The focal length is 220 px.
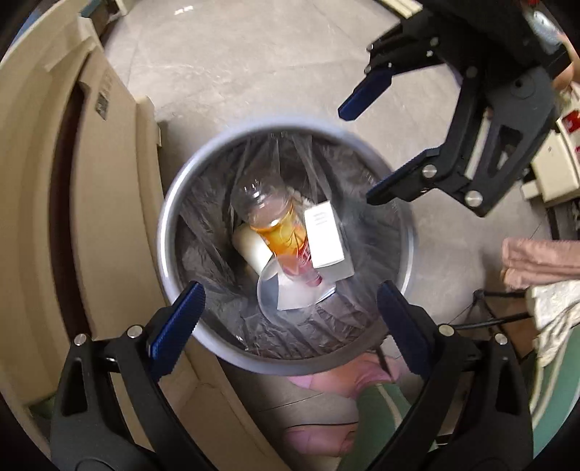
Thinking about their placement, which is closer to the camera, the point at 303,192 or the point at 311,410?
the point at 303,192

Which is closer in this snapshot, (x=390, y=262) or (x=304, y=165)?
(x=390, y=262)

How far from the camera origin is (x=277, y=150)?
0.23 meters

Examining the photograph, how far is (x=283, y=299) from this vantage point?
0.35 m

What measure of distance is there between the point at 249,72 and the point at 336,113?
27.3 centimetres

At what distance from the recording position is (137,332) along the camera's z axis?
6.5 cm

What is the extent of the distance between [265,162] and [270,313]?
0.20 meters

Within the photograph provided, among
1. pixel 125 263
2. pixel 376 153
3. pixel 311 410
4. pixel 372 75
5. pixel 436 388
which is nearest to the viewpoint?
pixel 436 388

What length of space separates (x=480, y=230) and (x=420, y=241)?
25.0 cm

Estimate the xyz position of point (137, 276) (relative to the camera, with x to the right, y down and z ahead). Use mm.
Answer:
(-206, 67, 241)

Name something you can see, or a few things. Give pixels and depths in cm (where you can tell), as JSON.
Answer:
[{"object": "white printed box", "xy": [324, 239], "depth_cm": 28.4}, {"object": "pink towel", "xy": [536, 261]}, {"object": "green cloth", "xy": [384, 417]}, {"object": "orange label", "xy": [275, 225], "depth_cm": 26.5}, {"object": "grey-rimmed trash bin", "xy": [162, 231], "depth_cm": 17.8}, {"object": "beige cabinet", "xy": [90, 180]}]

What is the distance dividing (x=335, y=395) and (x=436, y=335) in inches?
18.57

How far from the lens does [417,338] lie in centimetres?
6.7

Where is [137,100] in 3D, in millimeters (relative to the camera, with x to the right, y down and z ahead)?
(-350, -284, 355)

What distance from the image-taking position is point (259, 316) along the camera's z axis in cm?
26.8

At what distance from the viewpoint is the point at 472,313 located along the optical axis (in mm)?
439

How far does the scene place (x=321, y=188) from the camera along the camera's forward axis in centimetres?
28.2

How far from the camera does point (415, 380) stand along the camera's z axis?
0.40 m
